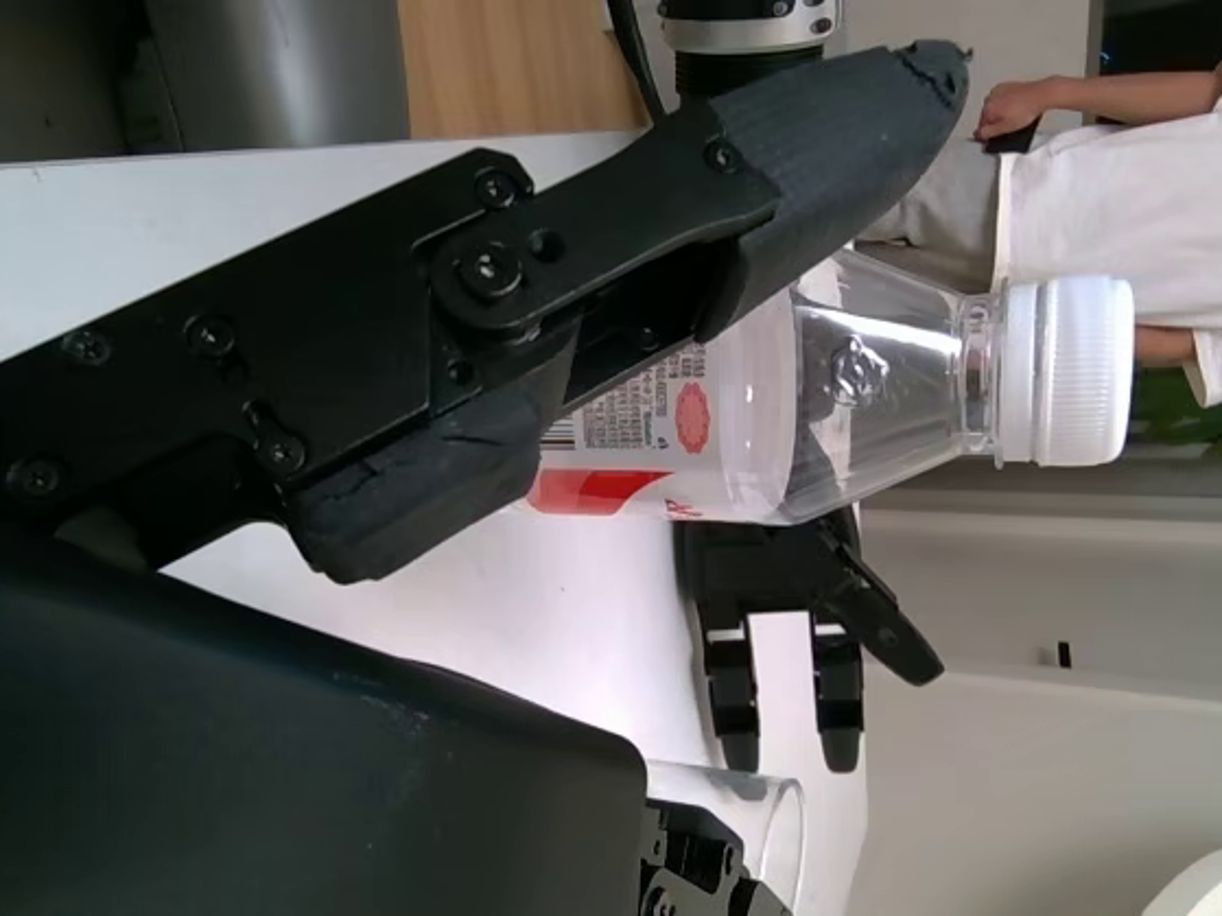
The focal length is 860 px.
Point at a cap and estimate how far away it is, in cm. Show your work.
Position in the image: (1067, 339)
Edge pixels: (1062, 465), (1070, 277)
Apparent span = √((1070 - 1062)² + (465 - 277)²) = 188 px
Real span ≈ 3.0 cm
Depth = focal length · real span / apparent span = 860 · 3.0 / 188 = 13.7 cm
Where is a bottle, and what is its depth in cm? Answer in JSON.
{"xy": [873, 372], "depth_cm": 14.2}
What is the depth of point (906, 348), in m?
0.141
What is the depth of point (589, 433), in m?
0.157
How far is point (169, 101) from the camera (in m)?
0.293
